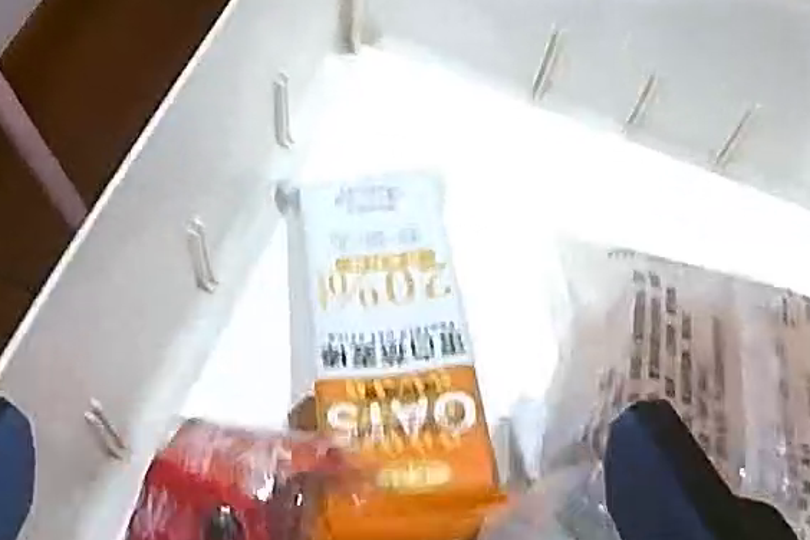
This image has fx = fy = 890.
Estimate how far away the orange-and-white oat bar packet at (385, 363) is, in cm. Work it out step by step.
Physical size ~ 4.3 cm
Endpoints: (312, 368), (474, 358)
Size in pixels = sqrt((474 - 312)**2 + (368 - 358)**2) = 162 px
Distance from the camera = focal length * physical size / size in pixels = 890 * 4.3 / 162 = 23.6 cm
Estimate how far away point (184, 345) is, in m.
0.26
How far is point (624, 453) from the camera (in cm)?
10.6
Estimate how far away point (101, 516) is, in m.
0.23
